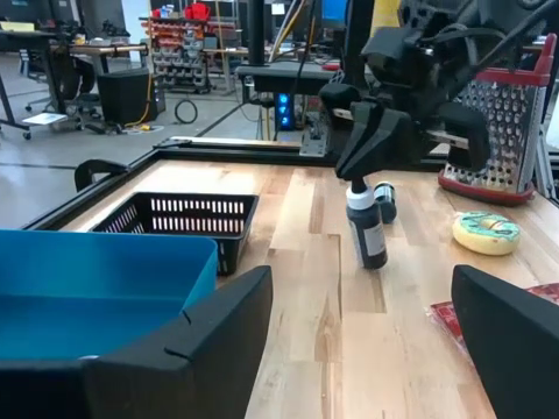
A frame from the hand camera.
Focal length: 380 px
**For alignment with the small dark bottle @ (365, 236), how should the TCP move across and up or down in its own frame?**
Right: 2.5cm, then down: 10.1cm

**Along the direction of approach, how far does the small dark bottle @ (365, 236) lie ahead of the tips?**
About 26.4cm

